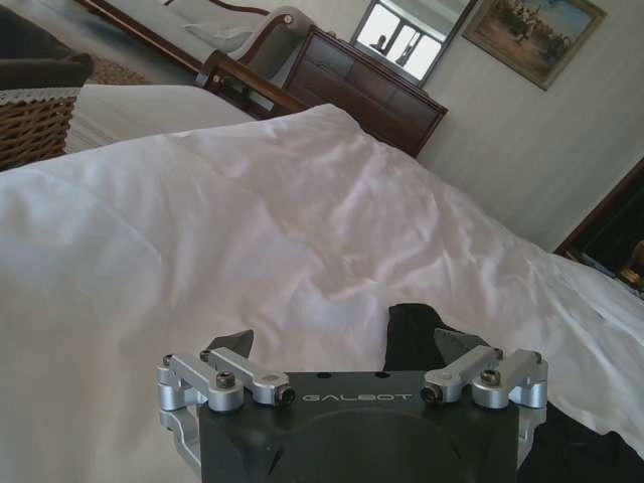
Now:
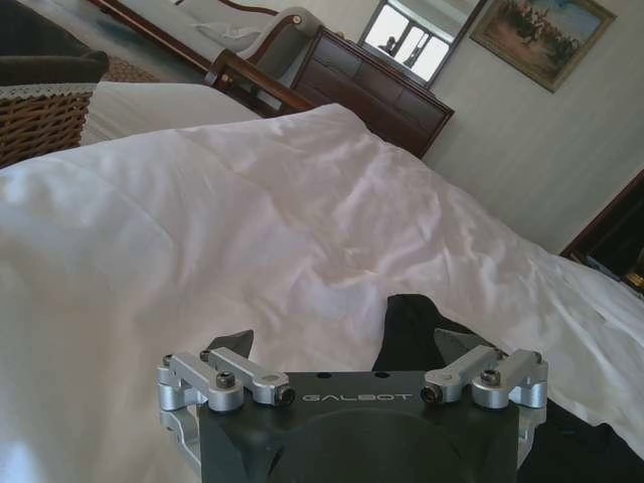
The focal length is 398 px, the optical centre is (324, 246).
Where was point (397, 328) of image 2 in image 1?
[401, 341]
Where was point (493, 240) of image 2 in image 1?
[491, 241]
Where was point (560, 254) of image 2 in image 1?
[555, 251]
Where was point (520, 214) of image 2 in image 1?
[515, 212]
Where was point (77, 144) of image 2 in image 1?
[62, 151]
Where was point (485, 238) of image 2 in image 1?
[483, 239]
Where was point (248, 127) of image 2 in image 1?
[240, 130]
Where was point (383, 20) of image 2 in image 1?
[375, 19]
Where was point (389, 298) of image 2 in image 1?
[391, 308]
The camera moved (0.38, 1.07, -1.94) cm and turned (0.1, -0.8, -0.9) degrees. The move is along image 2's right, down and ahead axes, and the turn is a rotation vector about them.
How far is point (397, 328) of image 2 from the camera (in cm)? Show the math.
Same point in image 1: (401, 341)
Lens distortion: small
Without the rotation = (401, 341) rotated by (-0.1, 0.8, 0.9) degrees = (405, 343)
Parallax in y = 343 - 328 = 15 px
Pixels from centre = 343 - 246 = 97 px
Depth = (focal length * move down - pixels from centre * move ahead) / parallax = (398 * 1.07 - 97 * (-1.94)) / 15 = (425.86 - (-188.18)) / 15 = 614.04 / 15 = 40.9 cm
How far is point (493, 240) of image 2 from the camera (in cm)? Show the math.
Same point in image 1: (491, 241)
Lens distortion: small
Without the rotation = (491, 241) rotated by (-0.1, 0.8, 0.9) degrees = (498, 244)
Parallax in x = 498 - 493 = 5 px, too small to triangulate
Depth by eye: about 113.1 cm
